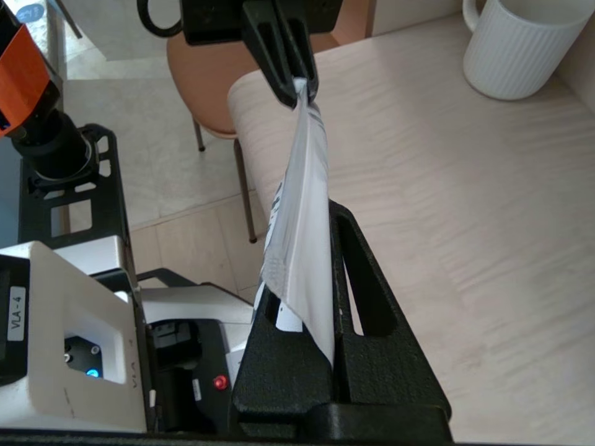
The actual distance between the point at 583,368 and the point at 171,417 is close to 75.7 centimeters.
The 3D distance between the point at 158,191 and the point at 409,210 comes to 112.6 centimeters.
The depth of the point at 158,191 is 134.4 centimeters.
